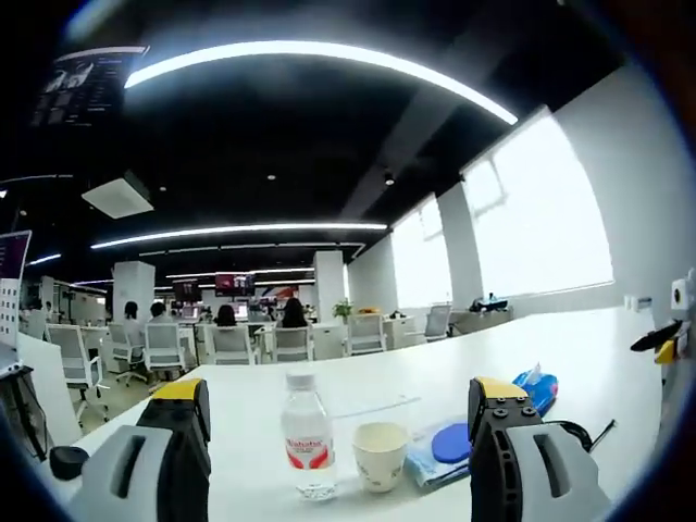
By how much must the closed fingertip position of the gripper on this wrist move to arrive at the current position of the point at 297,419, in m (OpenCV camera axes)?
(-0.045, 0.099, 0.079)

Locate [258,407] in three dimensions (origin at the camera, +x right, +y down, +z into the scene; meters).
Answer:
(-0.215, 0.333, 0.486)

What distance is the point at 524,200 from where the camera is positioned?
5.942ft

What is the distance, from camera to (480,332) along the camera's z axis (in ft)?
3.842

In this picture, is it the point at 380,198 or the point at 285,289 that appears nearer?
the point at 380,198

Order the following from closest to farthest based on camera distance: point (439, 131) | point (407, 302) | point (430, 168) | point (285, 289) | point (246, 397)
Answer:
point (246, 397) → point (439, 131) → point (430, 168) → point (407, 302) → point (285, 289)

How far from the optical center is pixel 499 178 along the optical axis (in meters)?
2.115

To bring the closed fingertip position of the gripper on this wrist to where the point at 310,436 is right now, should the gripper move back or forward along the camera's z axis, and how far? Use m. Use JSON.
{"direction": "forward", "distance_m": 0.070}

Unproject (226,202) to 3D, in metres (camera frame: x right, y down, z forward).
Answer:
(-1.915, -1.185, 3.310)

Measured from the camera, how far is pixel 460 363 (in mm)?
691

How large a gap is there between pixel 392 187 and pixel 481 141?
1.600 meters

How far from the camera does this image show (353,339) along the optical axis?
2.947 meters

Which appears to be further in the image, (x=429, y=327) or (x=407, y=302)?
(x=407, y=302)

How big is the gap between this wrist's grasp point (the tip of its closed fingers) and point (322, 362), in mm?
931

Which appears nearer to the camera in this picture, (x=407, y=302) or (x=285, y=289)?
(x=407, y=302)

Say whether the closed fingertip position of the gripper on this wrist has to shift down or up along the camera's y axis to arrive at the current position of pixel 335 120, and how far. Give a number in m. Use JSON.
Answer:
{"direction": "up", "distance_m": 1.712}

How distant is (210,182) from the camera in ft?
8.942

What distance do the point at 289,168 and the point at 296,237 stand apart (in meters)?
2.232

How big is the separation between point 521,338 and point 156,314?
3814 mm

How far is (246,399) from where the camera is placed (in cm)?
53.1

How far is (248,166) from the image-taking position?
2637 millimetres

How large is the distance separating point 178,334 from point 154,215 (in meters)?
2.455

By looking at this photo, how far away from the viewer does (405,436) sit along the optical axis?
0.729 ft

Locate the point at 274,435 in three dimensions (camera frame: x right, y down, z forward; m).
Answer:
(-0.133, 0.309, 0.352)

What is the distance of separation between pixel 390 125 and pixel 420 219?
2.081m

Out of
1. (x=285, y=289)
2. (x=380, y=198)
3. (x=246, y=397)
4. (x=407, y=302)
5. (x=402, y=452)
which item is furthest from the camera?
(x=285, y=289)

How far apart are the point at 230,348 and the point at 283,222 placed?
8.659 feet
